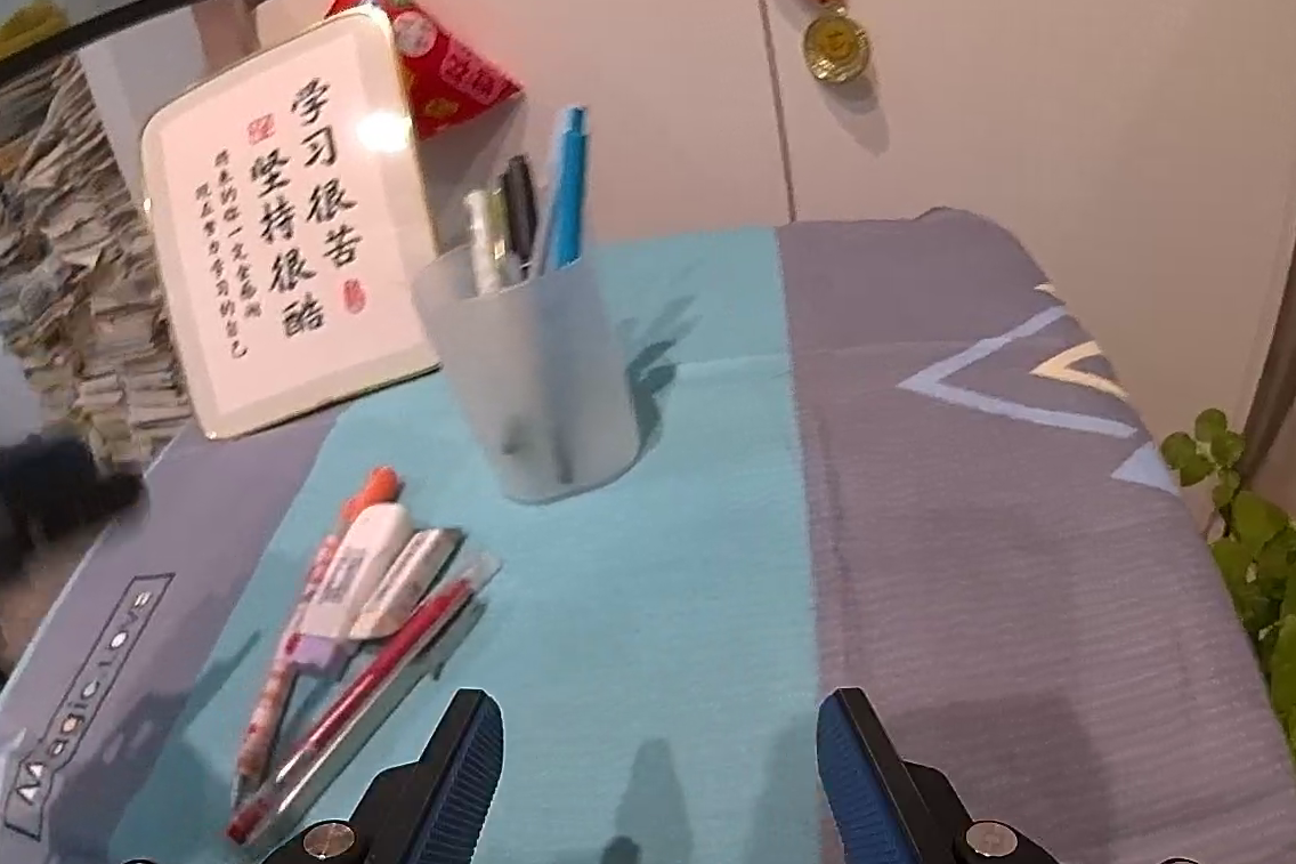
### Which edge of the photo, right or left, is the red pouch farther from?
Right

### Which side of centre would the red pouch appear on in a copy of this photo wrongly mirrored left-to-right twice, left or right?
Left

